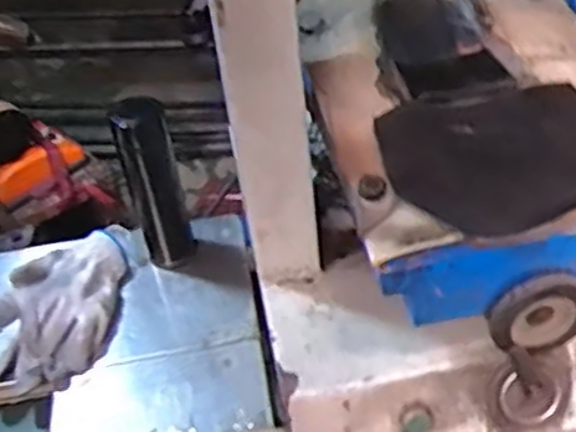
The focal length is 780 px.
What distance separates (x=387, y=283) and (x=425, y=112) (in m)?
0.182

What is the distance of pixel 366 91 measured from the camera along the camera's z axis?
822mm

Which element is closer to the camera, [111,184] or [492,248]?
[492,248]

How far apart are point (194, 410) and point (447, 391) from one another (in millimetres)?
285

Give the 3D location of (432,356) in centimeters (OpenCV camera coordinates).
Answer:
(15.2, 14.8, 81.9)

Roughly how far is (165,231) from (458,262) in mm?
510

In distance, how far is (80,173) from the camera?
2.121 meters

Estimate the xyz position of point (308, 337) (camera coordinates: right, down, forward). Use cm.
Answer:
(2.2, 13.2, 85.5)

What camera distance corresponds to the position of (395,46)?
2.975ft

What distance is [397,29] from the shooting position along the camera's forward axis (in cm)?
91.7

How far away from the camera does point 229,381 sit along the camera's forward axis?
90.9 centimetres

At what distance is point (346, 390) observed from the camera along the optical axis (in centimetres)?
80.9

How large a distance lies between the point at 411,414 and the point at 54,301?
0.447 meters

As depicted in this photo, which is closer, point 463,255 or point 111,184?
point 463,255

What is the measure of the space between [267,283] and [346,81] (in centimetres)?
25.4

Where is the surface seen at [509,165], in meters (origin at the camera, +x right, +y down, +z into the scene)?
(0.207, -0.047, 0.725)

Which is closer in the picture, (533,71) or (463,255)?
(463,255)

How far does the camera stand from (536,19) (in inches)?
35.09

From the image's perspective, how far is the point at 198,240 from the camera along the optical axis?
3.638 ft

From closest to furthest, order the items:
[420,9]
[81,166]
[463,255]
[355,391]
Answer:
1. [463,255]
2. [355,391]
3. [420,9]
4. [81,166]

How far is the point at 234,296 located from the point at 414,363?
0.287 m

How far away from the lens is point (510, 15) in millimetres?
892

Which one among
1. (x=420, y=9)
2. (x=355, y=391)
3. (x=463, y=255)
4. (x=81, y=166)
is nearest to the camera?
(x=463, y=255)
